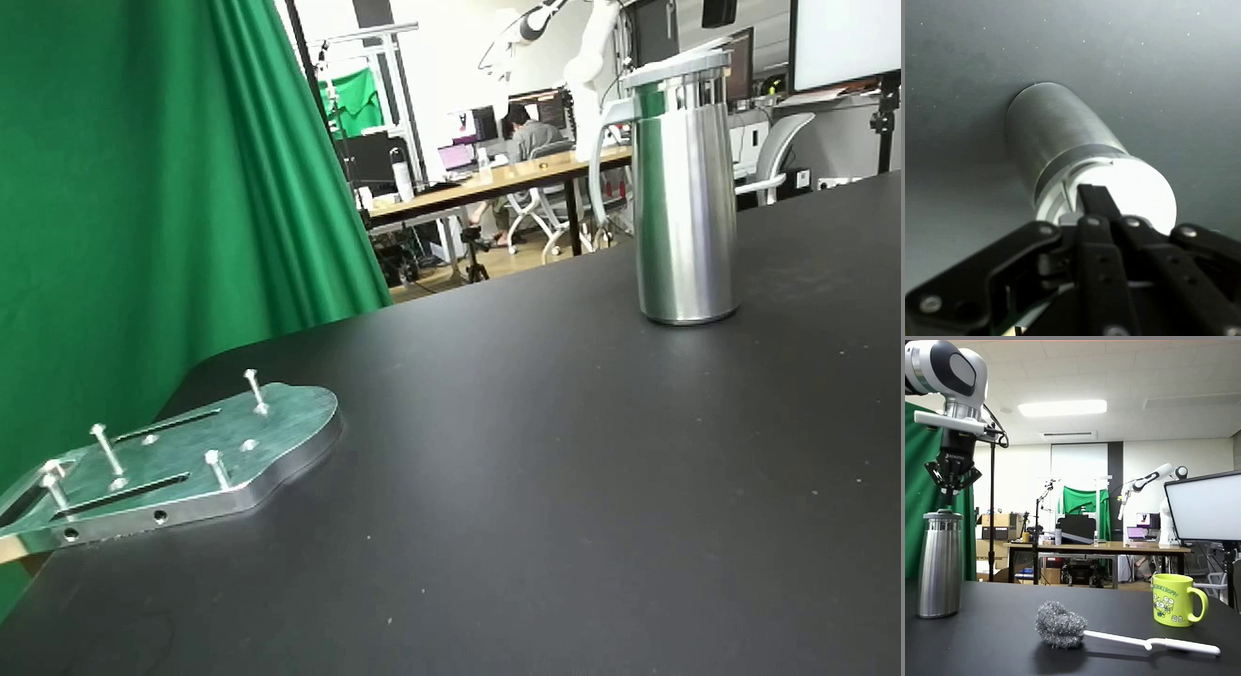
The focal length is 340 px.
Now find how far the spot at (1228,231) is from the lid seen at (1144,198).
Roughly 41.9 cm
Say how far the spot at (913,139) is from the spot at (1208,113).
Roughly 37.3 cm
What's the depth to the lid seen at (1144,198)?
Roughly 19.8 cm
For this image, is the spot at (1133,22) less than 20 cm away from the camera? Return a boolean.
False
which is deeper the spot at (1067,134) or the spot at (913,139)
The spot at (913,139)
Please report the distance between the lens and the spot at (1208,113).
Roughly 46.7 cm
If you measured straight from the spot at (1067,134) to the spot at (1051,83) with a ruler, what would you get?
Roughly 16.7 cm
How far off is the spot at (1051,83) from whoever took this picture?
Roughly 39.5 cm
